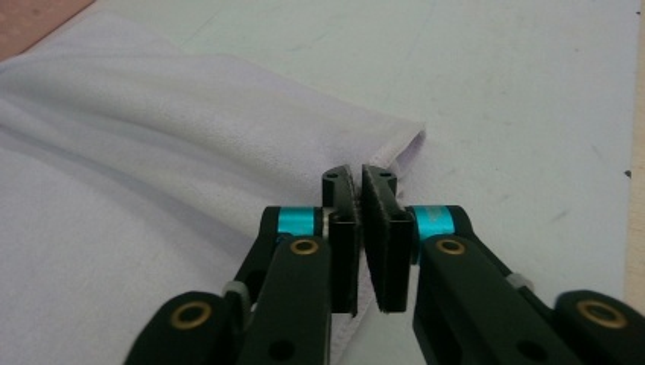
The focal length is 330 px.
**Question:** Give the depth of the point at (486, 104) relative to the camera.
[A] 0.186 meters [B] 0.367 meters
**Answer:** A

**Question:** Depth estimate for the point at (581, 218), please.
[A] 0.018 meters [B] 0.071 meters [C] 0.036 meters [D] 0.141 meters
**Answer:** D

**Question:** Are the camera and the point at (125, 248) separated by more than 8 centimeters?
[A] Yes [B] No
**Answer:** A

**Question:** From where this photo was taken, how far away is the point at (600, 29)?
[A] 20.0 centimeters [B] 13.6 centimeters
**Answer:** A

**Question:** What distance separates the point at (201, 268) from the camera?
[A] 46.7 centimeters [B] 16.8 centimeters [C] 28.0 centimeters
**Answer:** B

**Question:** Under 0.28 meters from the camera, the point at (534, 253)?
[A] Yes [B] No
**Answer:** A

